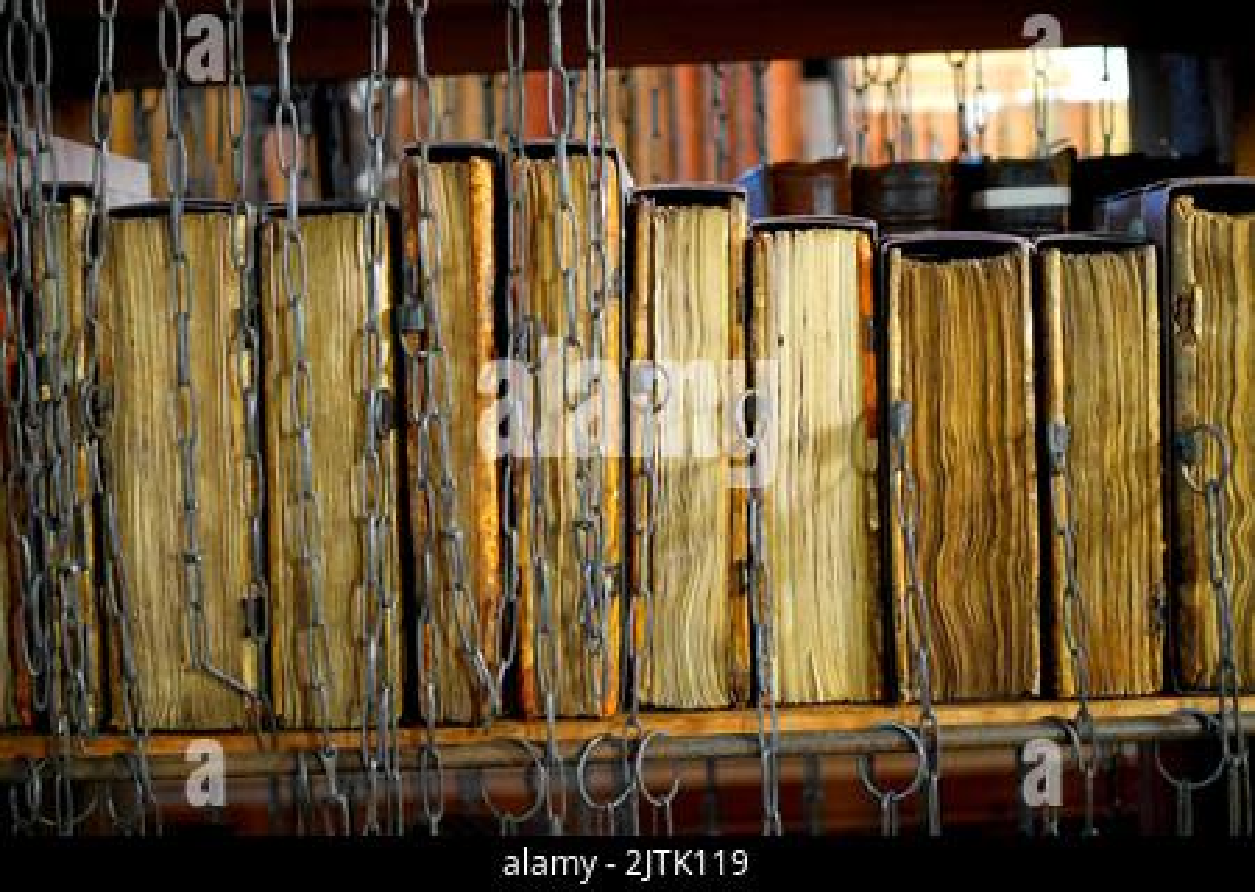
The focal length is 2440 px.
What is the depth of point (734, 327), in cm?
146.8
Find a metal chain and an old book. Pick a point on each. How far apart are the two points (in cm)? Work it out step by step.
Metal chain: at (765, 642), depth ~ 146.5 cm
Old book: at (469, 405), depth ~ 145.2 cm
Gap in the image plane ~ 22.7 cm
Depth gap = 146.5 - 145.2 = 1.3 cm
Distance = sqrt(gap in the image plane**2 + depth gap**2) = sqrt(22.7**2 + 1.3**2) = 22.7 cm
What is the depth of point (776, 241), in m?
1.466
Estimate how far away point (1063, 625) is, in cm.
147.0
